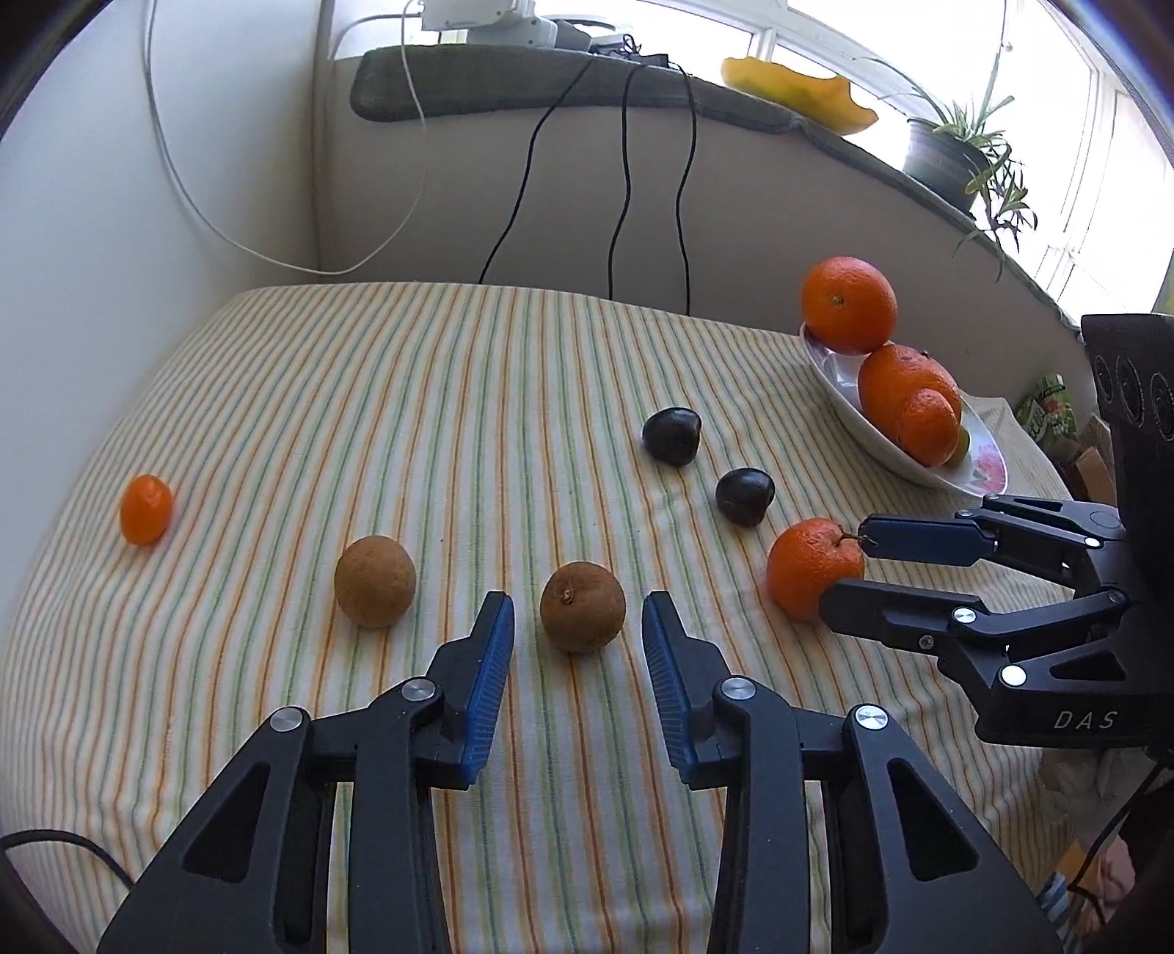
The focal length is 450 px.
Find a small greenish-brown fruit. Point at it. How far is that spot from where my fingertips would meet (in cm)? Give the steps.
Where the fingertips would meet: pixel (577, 606), depth ≈ 13.1 cm
Small greenish-brown fruit: pixel (580, 607), depth ≈ 11.9 cm
Forward = object depth − fingertip depth = 11.9 − 13.1 = -1.2 cm
Right of the fingertips ≈ 0.1 cm
Down from the fingertips ≈ -0.3 cm
Straight-line distance = √(forward² + right² + down²) = √((-1.2)² + 0.1² + (-0.3)²) = 1.2 cm
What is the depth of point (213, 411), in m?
0.17
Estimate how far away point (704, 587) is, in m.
0.15
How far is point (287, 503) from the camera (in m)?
0.14
